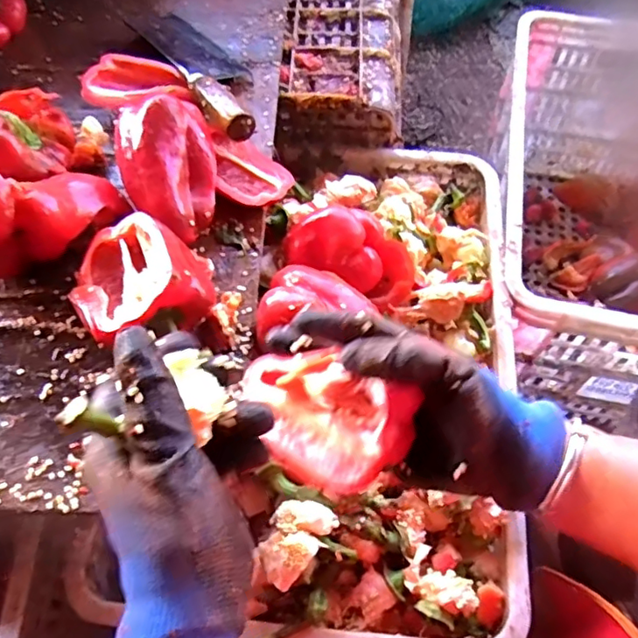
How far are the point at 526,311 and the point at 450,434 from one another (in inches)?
11.24

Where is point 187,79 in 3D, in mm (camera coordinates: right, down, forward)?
(-134, -245, 586)

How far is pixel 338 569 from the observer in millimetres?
463

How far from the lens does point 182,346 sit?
1.047 ft

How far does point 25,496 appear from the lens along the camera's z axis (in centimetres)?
40.1

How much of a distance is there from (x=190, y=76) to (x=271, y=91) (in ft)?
0.288

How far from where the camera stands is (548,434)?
333mm

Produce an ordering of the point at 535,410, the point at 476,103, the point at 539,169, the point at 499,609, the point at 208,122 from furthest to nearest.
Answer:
the point at 476,103
the point at 539,169
the point at 208,122
the point at 499,609
the point at 535,410

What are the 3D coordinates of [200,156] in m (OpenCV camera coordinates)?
(-0.106, -0.147, 0.517)

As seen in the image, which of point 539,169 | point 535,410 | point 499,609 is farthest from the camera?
point 539,169

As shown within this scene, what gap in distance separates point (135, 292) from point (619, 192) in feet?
2.897

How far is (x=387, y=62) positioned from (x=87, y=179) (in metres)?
0.391

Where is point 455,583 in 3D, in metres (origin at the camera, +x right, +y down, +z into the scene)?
(0.100, 0.193, 0.419)

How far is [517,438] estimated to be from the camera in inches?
13.05

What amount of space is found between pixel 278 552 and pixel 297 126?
1.561ft

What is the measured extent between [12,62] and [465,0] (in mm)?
961

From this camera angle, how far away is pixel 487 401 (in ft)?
1.076

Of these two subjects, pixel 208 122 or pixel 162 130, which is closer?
pixel 162 130

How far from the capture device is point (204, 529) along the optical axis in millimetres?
259

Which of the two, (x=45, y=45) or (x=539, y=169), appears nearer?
(x=45, y=45)

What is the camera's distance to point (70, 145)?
21.61 inches

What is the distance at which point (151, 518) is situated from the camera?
254 millimetres
